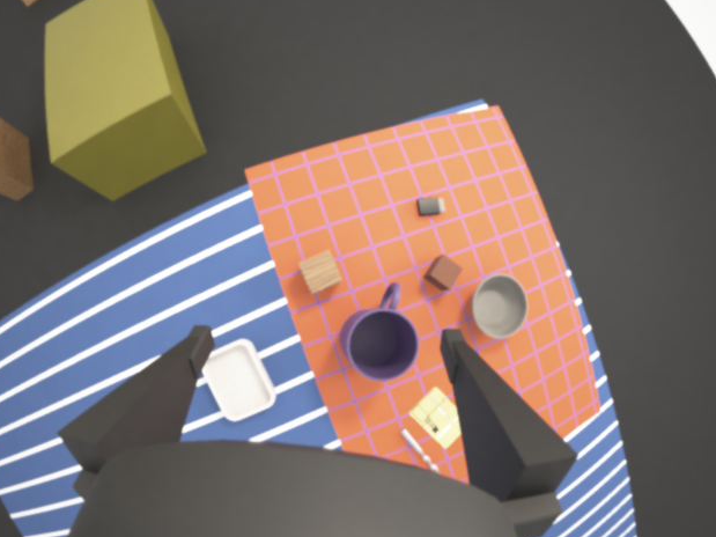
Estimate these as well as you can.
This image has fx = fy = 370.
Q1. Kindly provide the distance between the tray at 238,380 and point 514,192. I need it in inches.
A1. approximately 19.8 in

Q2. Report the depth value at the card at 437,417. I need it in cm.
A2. approximately 49.3 cm

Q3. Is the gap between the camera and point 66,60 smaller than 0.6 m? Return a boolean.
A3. false

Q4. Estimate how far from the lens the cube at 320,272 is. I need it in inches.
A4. approximately 17.9 in

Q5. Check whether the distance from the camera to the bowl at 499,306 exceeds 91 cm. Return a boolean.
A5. false

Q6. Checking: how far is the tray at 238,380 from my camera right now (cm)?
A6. approximately 46.2 cm

